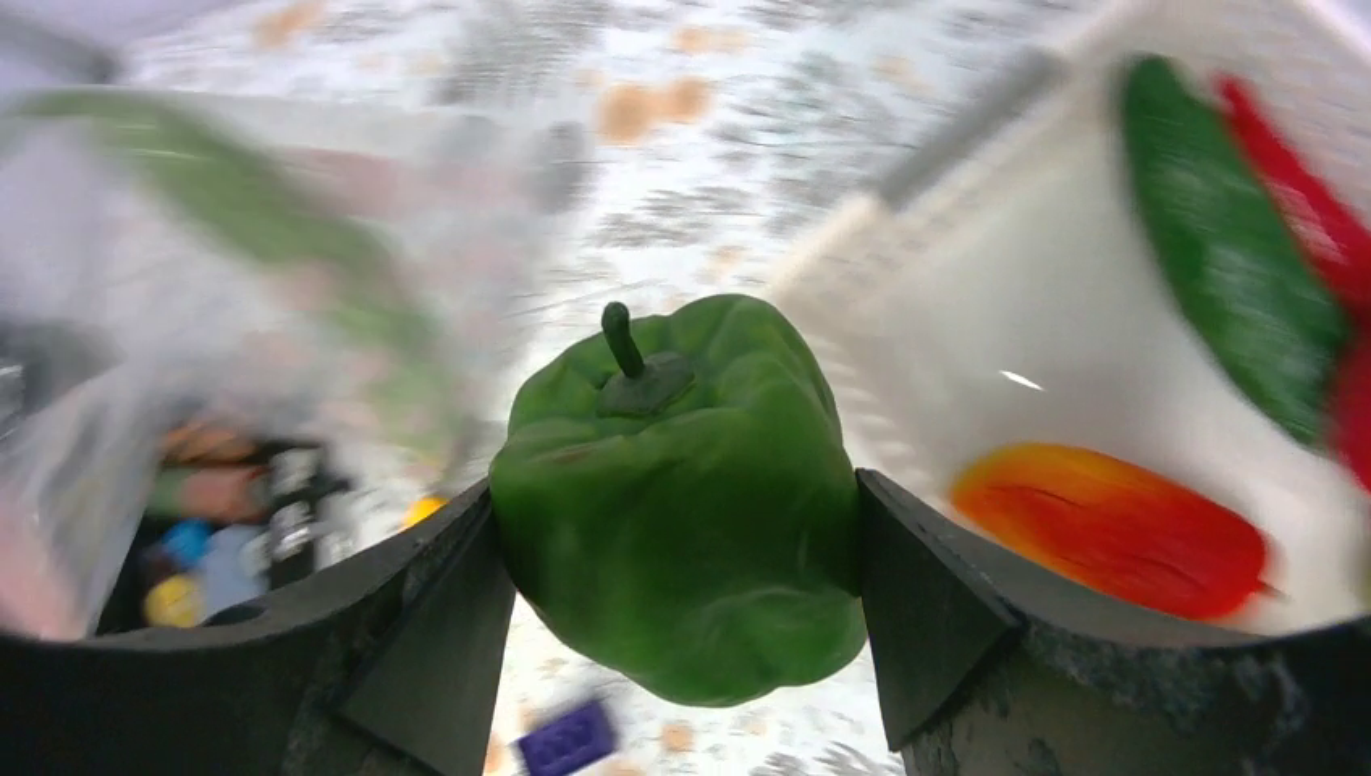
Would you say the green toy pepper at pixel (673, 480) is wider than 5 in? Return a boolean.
False
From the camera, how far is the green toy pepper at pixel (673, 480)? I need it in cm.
Approx. 11.3 cm.
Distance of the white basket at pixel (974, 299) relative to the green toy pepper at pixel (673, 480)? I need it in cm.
Approx. 26.9 cm.
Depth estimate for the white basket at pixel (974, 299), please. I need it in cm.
Approx. 33.6 cm.
